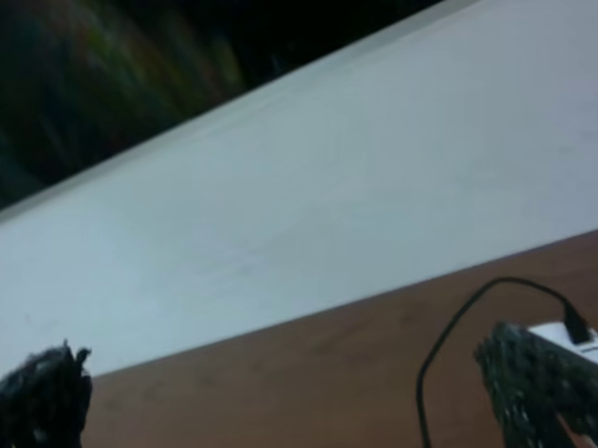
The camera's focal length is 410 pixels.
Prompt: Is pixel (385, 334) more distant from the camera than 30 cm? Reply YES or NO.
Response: YES

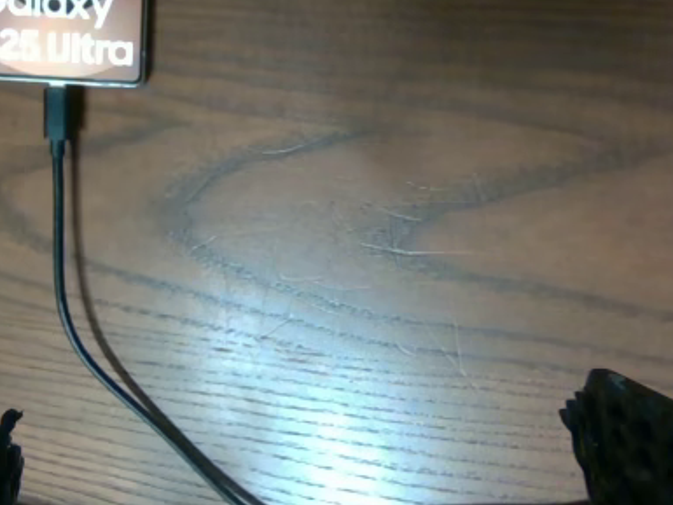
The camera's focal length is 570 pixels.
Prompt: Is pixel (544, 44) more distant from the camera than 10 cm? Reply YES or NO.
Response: YES

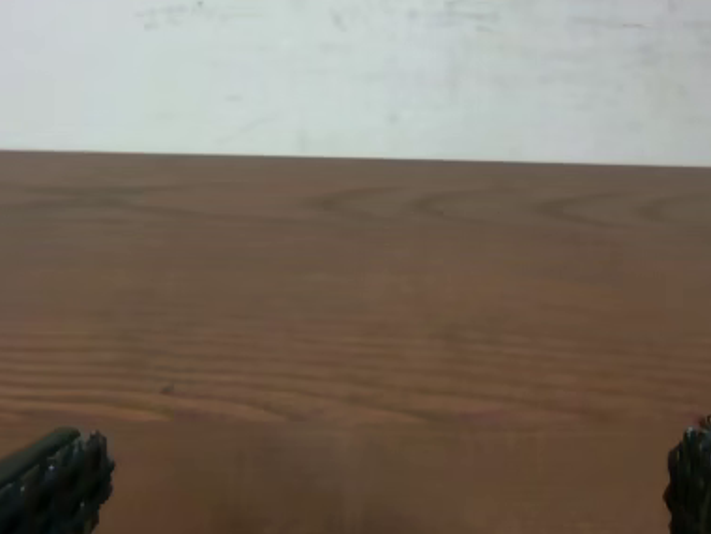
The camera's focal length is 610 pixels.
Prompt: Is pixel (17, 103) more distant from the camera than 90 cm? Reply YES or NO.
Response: NO

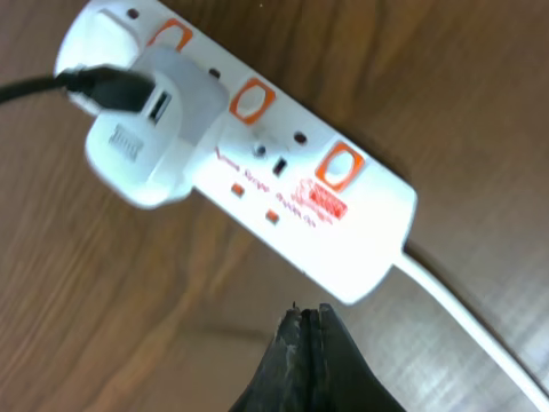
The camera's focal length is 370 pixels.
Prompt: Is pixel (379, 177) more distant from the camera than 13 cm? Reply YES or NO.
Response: YES

